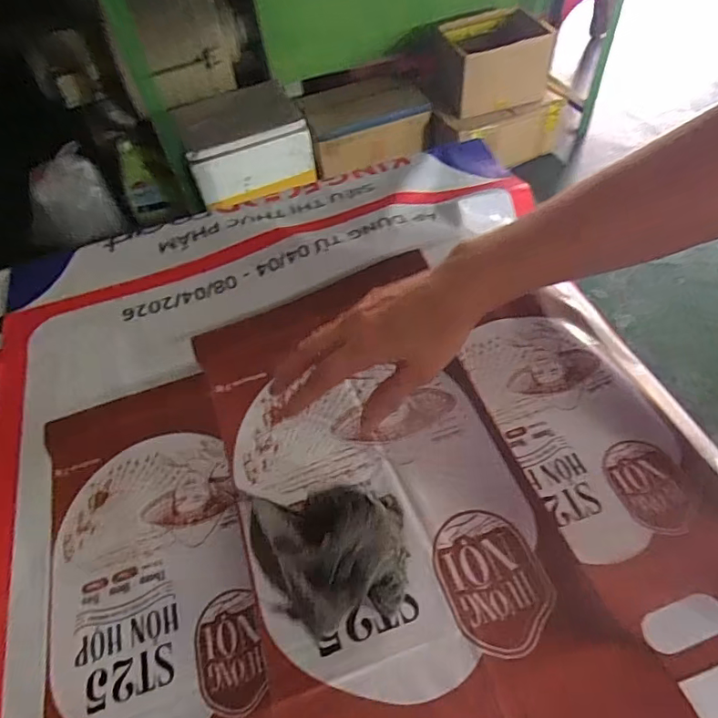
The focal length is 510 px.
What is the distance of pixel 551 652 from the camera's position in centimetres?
41.7

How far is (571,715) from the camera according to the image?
15.48 inches

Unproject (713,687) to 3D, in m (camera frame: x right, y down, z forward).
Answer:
(0.276, 0.256, 0.396)

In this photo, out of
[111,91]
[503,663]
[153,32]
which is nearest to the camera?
[503,663]

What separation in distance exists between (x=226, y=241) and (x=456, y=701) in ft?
2.041

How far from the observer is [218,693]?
41.7cm

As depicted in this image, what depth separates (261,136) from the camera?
1518mm

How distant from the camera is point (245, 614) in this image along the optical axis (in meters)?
0.452

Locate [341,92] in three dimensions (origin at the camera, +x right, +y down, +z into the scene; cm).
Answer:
(-6.6, -99.4, 189.6)

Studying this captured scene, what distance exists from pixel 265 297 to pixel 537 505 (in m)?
0.415

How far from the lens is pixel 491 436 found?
0.538 metres

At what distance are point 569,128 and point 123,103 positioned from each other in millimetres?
1538

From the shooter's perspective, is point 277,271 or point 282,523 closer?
point 282,523

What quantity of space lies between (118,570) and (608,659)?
1.439ft

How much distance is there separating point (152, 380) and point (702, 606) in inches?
23.50

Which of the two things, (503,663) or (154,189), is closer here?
(503,663)

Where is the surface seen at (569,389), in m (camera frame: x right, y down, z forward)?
(0.232, 0.034, 0.559)

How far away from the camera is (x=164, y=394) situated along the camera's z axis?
0.597 m

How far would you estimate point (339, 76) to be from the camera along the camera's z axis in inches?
74.43

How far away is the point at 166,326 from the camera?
0.667 m

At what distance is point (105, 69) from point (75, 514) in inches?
56.83

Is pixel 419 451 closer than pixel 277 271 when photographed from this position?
Yes

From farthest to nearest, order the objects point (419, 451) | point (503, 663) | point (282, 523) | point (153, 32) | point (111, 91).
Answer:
point (111, 91), point (153, 32), point (419, 451), point (282, 523), point (503, 663)
